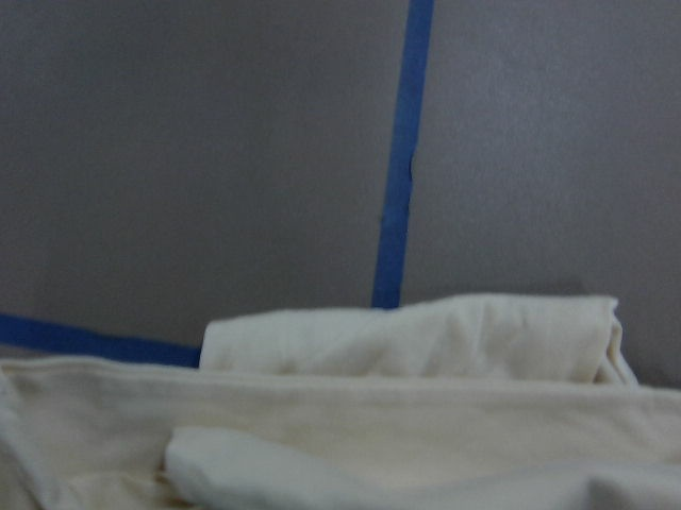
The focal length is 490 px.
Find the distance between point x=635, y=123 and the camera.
About 8 inches.
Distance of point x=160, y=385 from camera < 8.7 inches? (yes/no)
Yes.
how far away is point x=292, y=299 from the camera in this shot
About 7 inches.
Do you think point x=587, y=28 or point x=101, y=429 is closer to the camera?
Point x=101, y=429.
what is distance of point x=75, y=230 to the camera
About 7 inches.
